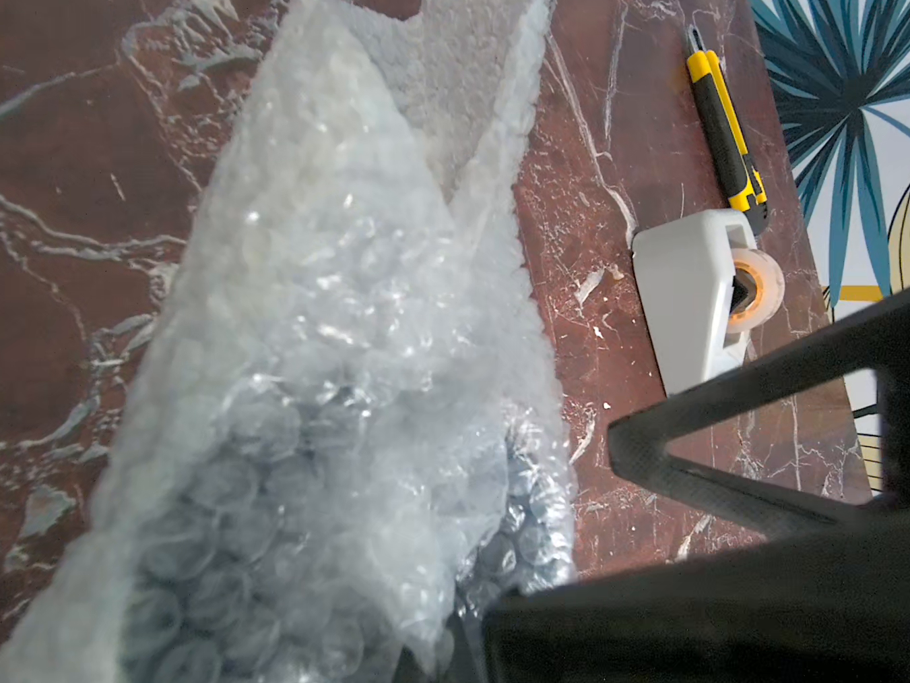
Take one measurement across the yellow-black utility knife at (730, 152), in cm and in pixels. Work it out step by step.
Real span: about 16.1 cm
Edges: (688, 35), (759, 233)
Apparent span = sqrt((759 - 688)^2 + (233 - 35)^2) = 210 px
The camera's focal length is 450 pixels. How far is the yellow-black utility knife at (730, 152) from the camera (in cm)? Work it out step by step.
Depth = focal length * real span / apparent span = 450 * 16.1 / 210 = 34.5 cm
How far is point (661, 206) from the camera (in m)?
0.321
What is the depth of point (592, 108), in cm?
29.1
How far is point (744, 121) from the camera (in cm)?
41.1
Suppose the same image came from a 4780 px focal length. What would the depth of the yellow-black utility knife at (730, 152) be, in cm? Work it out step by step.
Depth = focal length * real span / apparent span = 4780 * 16.1 / 210 = 366.5 cm
